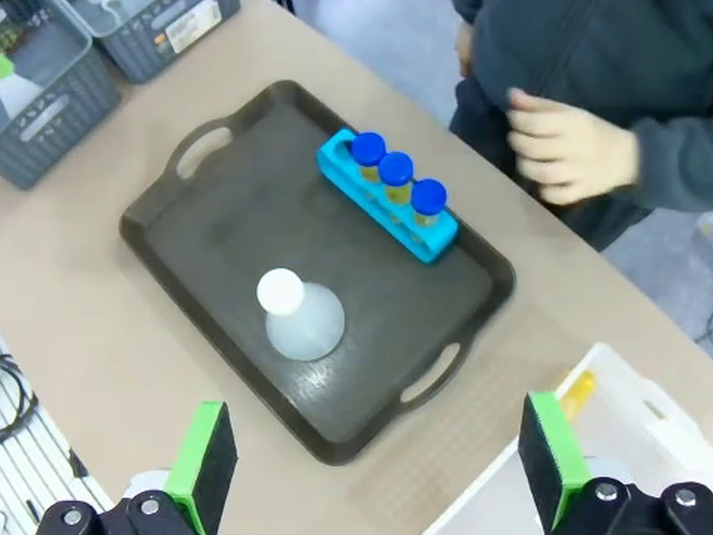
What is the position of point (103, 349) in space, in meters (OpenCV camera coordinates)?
(-0.301, 0.098, 0.593)

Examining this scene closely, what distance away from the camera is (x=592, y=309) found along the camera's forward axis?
22.34 inches

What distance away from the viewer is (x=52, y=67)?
72.9 cm

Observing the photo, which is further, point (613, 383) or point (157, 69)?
point (157, 69)

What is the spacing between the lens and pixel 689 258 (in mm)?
1466

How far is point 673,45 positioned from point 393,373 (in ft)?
1.445

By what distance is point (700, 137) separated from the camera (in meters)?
0.434

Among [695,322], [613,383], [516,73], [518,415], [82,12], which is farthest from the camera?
[695,322]

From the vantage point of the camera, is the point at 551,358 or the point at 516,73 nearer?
the point at 551,358

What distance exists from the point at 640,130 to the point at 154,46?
609mm

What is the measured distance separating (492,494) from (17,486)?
0.689 meters

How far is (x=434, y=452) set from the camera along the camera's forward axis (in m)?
0.536

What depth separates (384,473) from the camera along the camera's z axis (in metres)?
0.533

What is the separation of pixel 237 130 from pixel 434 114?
1155 mm

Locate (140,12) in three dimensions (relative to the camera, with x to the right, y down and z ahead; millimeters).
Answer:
(-274, -320, 595)

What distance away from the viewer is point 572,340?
22.03 inches

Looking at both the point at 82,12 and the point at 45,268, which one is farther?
the point at 82,12

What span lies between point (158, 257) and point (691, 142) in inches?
23.31

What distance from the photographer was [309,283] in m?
0.558

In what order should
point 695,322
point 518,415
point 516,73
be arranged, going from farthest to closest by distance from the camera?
point 695,322
point 516,73
point 518,415

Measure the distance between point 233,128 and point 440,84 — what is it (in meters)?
1.238

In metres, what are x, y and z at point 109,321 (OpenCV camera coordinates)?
(-0.296, 0.065, 0.604)

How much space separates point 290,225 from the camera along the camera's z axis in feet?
2.030
